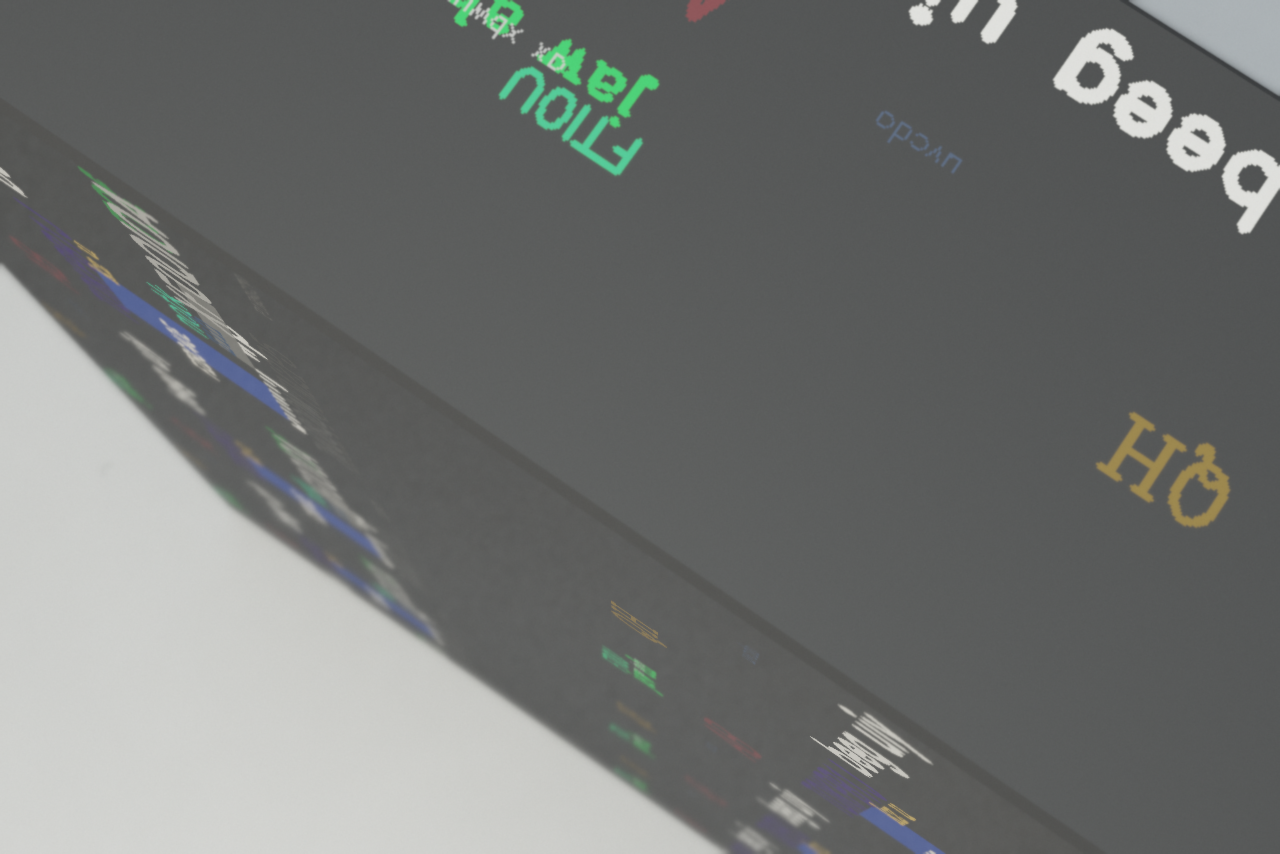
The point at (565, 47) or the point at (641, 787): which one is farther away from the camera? point at (641, 787)
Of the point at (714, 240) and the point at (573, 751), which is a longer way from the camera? point at (573, 751)
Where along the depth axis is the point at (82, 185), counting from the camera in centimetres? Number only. 18.2
